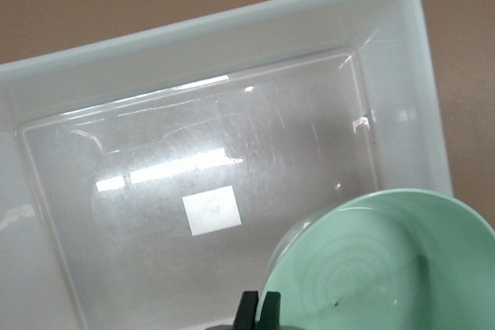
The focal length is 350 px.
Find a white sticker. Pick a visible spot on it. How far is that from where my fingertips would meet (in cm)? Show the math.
Where the fingertips would meet: at (259, 325), depth: about 16.4 cm
White sticker: at (212, 210), depth: about 30.7 cm
Forward = object depth - fingertip depth = 30.7 - 16.4 = 14.3 cm
Right of the fingertips: about -5.1 cm
Down from the fingertips: about -4.8 cm
Distance = sqrt(forward^2 + right^2 + down^2) = sqrt(14.3^2 + (-5.1)^2 + (-4.8)^2) = 15.9 cm
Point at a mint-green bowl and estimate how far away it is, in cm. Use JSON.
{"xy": [400, 273], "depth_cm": 19.2}
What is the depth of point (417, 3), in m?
0.194
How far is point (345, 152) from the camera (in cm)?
30.5
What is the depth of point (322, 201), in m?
0.309
